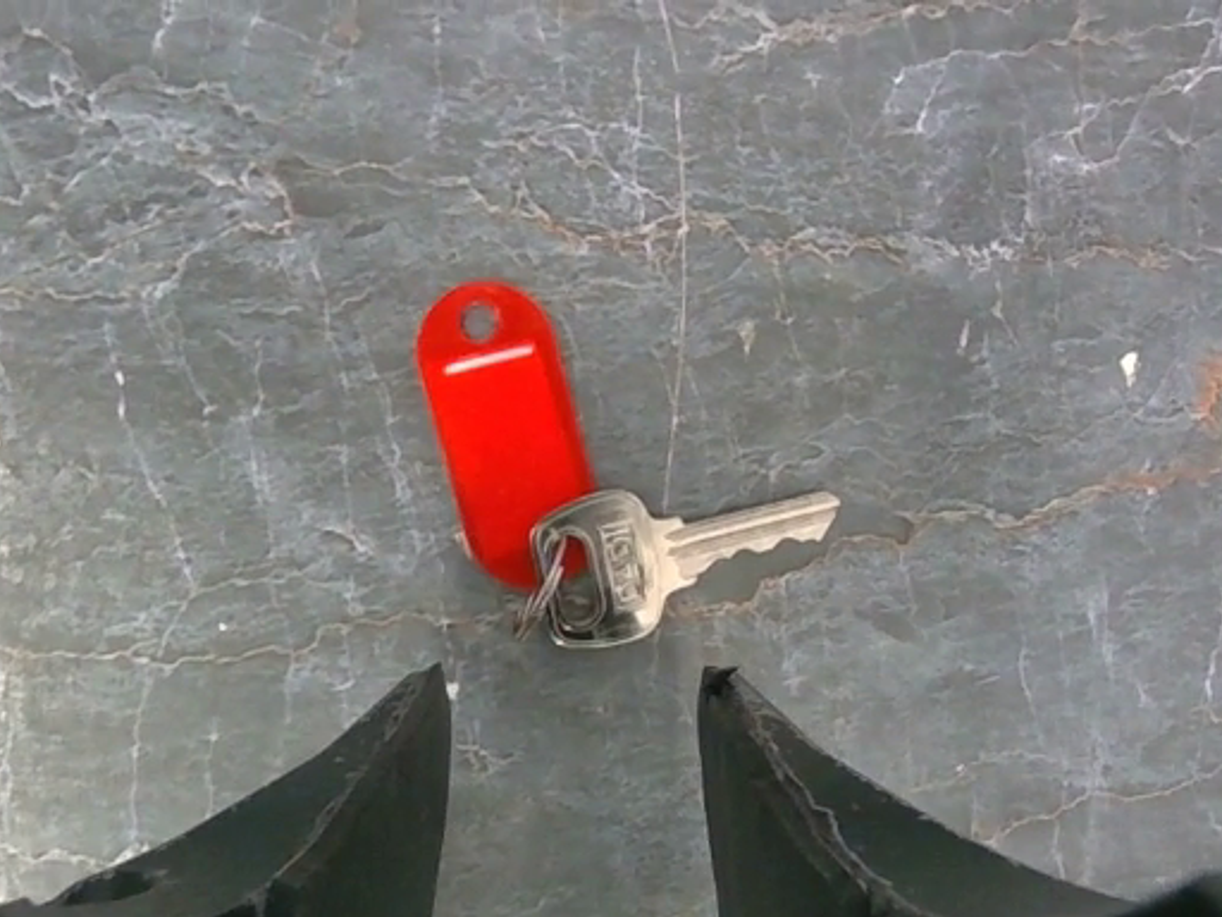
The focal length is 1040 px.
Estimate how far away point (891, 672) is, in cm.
18.0
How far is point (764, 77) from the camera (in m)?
0.17
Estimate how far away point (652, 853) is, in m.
0.17
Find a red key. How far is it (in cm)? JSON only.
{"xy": [495, 380], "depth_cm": 16.3}
